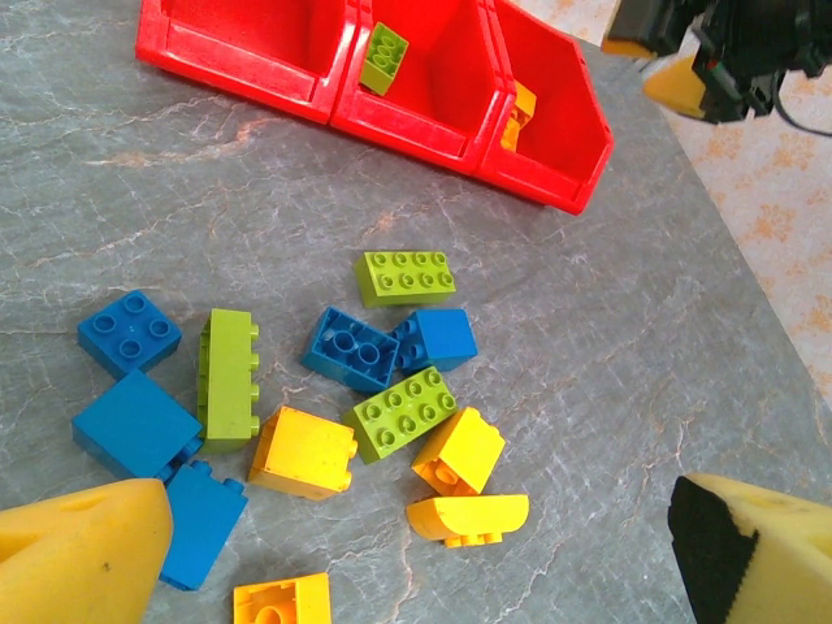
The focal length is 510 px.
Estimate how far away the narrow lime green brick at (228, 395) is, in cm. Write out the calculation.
Physical size ≈ 6.6 cm
Endpoints: (228, 311), (228, 451)
Size in pixels = 451 − 311 = 140 px
Depth = focal length × physical size ÷ size in pixels = 510 × 6.6 ÷ 140 = 24.0 cm
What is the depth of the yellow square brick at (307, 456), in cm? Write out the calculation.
Physical size ≈ 4.3 cm
Endpoints: (260, 442), (347, 469)
Size in pixels = √((347 − 260)² + (469 − 442)²) = 91 px
Depth = focal length × physical size ÷ size in pixels = 510 × 4.3 ÷ 91 = 24.1 cm
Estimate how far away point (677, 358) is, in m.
0.491
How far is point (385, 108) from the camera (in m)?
0.359
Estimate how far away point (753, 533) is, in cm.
7.0
